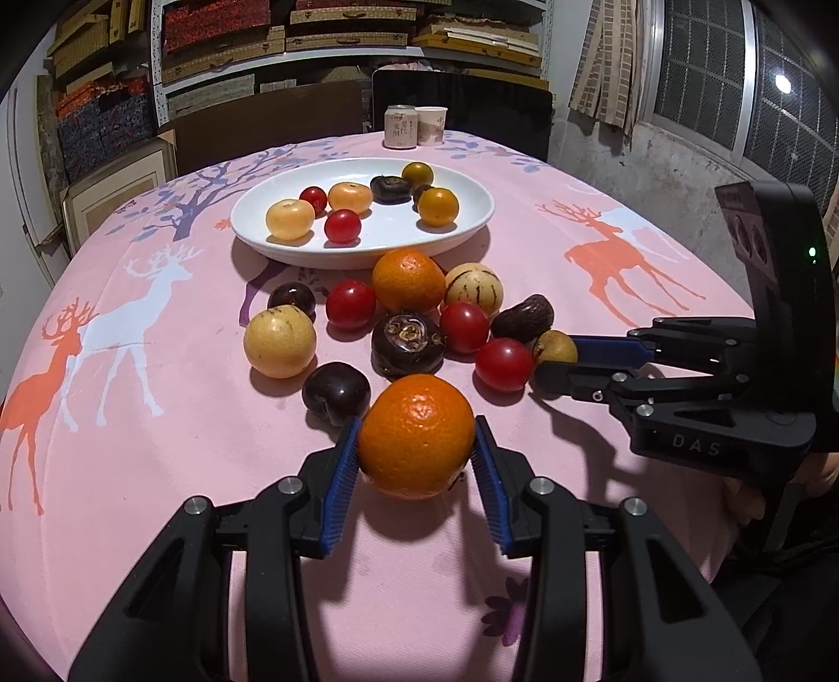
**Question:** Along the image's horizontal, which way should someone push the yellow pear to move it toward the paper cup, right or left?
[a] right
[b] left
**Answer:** a

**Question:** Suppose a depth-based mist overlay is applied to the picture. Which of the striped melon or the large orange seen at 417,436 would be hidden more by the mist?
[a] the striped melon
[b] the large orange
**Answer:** a

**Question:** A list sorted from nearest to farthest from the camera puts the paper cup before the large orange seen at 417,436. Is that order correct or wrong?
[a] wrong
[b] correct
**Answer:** a

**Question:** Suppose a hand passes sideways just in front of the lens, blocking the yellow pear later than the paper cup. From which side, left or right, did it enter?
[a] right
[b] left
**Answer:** a

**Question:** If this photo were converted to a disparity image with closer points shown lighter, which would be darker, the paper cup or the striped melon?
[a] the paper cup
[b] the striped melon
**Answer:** a

